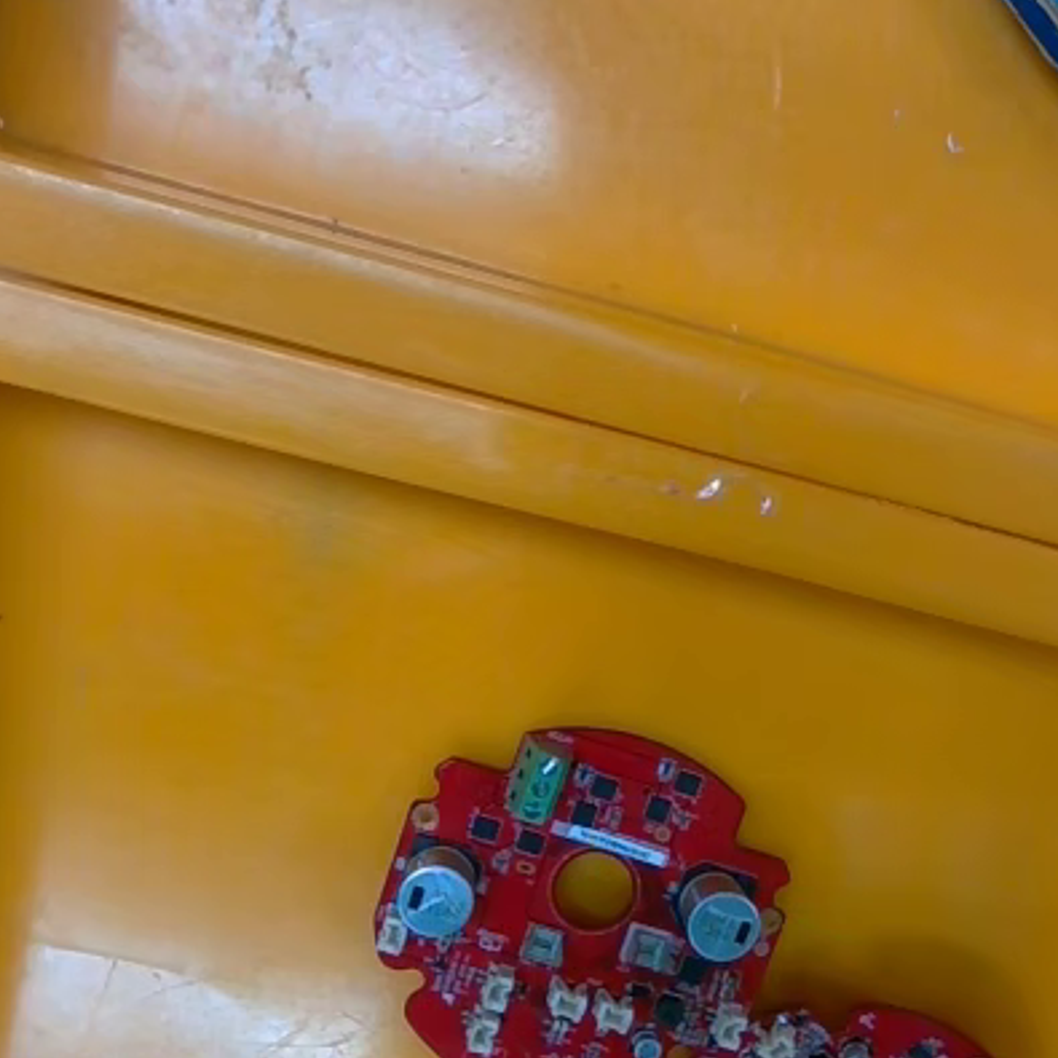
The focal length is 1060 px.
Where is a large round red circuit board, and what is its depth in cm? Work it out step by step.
Location: (512, 992)
Edge pixels: (394, 855), (762, 978)
Size in the image = sqrt((762 - 394)**2 + (978 - 855)**2) = 388 px
Actual size ~ 9.2 cm
Depth = focal length * actual size / size in the image = 1060 * 9.2 / 388 = 25.1 cm
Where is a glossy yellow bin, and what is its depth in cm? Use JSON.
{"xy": [352, 330], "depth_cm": 15.4}
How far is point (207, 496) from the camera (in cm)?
22.3
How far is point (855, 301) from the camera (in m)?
0.215
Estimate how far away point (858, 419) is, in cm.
15.8
